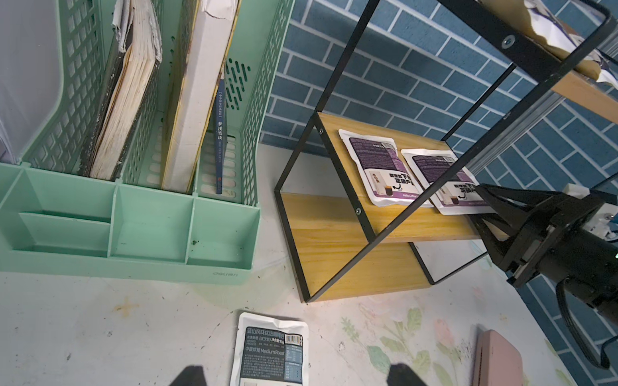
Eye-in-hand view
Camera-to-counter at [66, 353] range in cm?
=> 24.1 cm
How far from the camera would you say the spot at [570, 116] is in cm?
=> 66.4 cm
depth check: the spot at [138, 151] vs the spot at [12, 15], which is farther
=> The spot at [138, 151]
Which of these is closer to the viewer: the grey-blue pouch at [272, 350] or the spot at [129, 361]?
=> The spot at [129, 361]
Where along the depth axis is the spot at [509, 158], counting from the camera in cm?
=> 75.4 cm
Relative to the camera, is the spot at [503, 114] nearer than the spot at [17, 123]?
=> No
